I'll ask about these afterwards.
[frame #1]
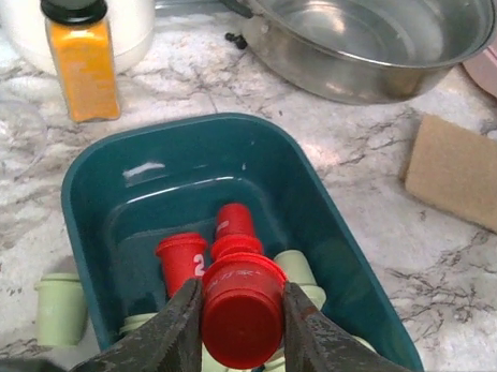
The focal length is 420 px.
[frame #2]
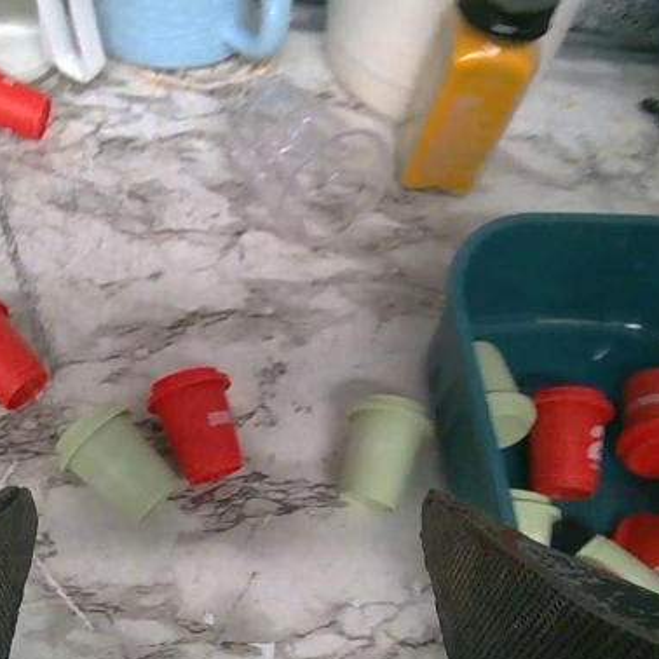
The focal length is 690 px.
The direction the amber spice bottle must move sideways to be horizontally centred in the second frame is left.
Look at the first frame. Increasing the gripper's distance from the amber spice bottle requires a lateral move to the right.
